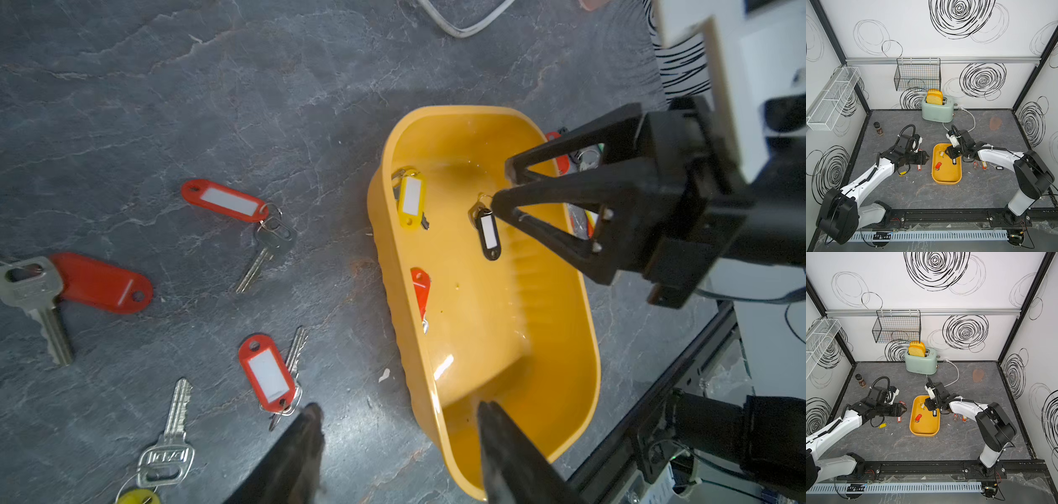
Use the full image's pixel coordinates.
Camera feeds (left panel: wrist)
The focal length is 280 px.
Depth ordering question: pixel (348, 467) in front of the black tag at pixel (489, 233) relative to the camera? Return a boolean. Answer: true
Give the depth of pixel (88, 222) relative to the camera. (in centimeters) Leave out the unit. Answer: 15.4
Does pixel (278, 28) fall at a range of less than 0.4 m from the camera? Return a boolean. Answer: true
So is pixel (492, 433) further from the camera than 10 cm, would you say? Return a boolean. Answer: false
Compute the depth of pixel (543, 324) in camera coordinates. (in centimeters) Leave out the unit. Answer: 27.2
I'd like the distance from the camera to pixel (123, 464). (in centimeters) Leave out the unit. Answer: 15.2
